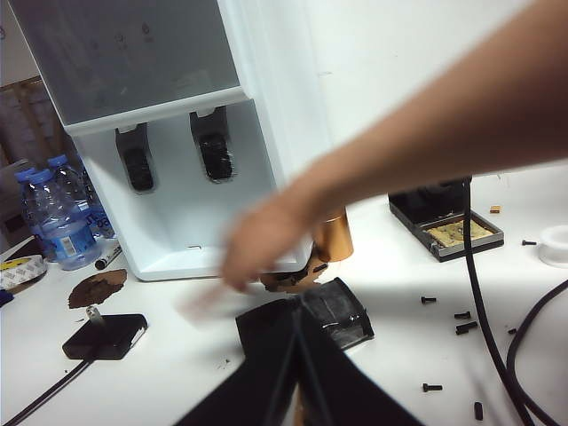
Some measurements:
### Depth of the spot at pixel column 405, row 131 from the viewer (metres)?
Roughly 0.236 metres.

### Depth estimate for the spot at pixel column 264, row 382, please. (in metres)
About 0.073 metres from the camera.

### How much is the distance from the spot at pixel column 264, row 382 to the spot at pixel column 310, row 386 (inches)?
The distance is about 0.3 inches.

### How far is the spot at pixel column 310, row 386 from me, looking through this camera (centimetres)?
About 7.2 centimetres from the camera.

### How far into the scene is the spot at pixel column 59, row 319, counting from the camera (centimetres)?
The depth is 51.0 centimetres.

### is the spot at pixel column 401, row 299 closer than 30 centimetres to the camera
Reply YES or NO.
NO

